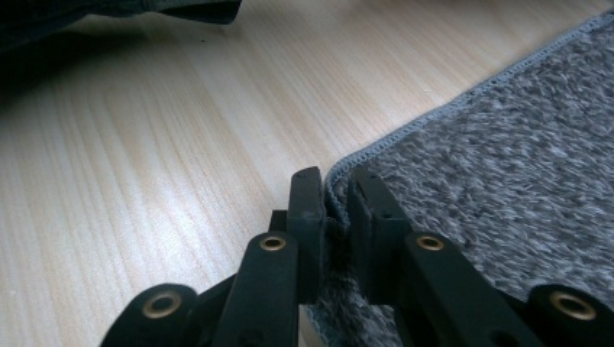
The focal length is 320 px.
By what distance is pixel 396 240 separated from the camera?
71 millimetres

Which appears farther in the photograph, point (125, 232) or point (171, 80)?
point (171, 80)

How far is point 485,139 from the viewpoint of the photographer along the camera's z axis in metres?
0.128

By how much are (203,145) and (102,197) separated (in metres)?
0.041

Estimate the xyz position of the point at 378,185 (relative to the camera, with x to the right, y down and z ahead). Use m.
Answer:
(0.019, 0.003, 0.084)

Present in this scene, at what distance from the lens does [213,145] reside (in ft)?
0.408

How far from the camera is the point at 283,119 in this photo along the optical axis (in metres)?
0.130

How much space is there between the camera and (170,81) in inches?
5.34

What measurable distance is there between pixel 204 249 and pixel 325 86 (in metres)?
0.083

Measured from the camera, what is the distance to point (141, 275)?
0.105 meters

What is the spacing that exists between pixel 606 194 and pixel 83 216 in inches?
6.94

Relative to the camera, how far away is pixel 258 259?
63mm

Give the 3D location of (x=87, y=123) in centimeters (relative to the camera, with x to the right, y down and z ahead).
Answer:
(-8.8, -2.0, 12.6)

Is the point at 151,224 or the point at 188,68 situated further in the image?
the point at 188,68

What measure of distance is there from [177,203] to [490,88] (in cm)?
14.0

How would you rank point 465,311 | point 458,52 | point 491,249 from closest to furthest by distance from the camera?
point 465,311, point 491,249, point 458,52

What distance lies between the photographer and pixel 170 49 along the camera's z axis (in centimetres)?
14.2

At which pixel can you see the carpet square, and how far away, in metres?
[506,158], 0.125 metres
